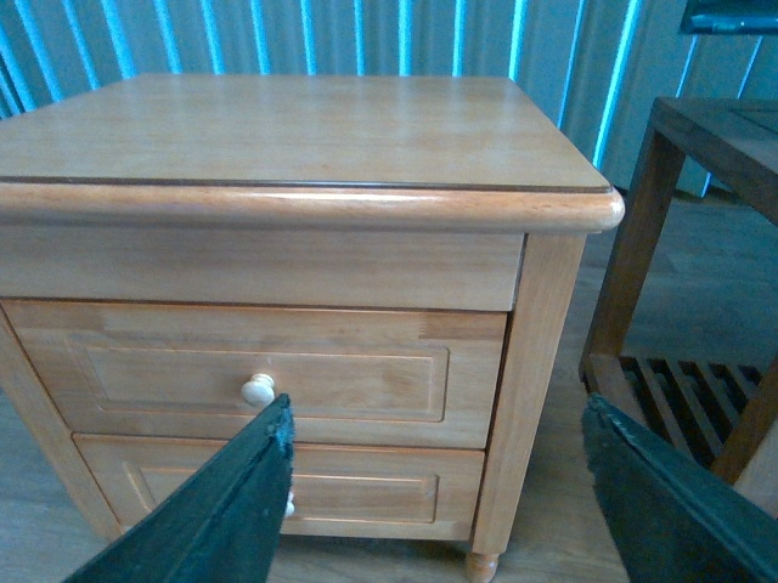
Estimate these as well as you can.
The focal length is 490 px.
Question: in the image, relative to the small round pale knob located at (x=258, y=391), is the drawer located at (x=128, y=369) left or right?
Answer: left

Question: From this view, does the small round pale knob appear narrower than 60 millimeters?
Answer: Yes.

